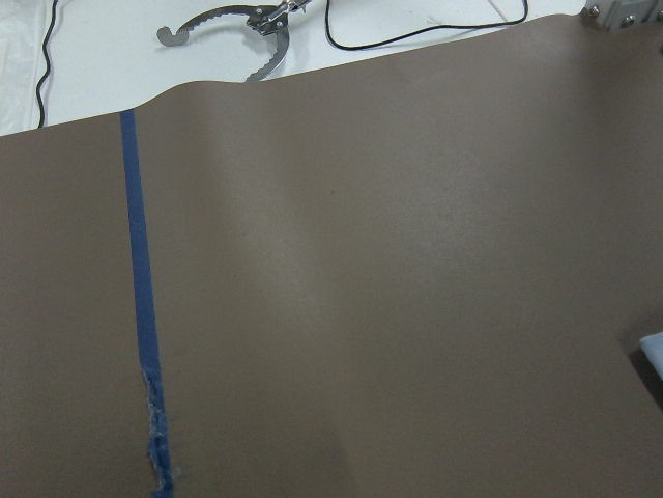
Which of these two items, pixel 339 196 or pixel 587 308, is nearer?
pixel 587 308

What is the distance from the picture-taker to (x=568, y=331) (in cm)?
25.3

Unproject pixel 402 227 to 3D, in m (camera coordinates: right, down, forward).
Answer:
(0.042, -0.015, 0.290)

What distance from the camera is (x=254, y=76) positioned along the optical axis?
0.515 m

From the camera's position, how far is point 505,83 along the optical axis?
1.164ft

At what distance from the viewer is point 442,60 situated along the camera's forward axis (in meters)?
0.370

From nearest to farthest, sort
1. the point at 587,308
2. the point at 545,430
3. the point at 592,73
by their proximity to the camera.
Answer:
the point at 545,430 < the point at 587,308 < the point at 592,73

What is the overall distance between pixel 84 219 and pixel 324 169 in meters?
0.154

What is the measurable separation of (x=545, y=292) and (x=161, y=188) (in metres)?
0.241

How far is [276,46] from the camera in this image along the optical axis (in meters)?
0.552

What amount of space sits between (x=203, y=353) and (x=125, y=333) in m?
0.045

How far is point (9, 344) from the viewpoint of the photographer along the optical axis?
25.7 cm

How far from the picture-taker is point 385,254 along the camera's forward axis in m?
0.281

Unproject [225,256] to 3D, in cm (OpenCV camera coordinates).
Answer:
(-6.2, 0.3, 28.2)

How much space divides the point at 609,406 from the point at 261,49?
0.492m

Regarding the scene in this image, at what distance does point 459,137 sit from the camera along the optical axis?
32.8cm

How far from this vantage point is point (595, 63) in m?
0.364

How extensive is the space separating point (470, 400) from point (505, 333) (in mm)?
42

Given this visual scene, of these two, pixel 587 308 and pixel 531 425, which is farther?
pixel 587 308

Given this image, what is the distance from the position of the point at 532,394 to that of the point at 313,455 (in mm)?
111

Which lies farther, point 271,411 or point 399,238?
point 399,238

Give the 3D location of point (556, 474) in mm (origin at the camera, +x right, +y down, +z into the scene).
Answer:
(102, 101, 218)

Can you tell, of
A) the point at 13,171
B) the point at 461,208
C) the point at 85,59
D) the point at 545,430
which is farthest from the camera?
the point at 85,59
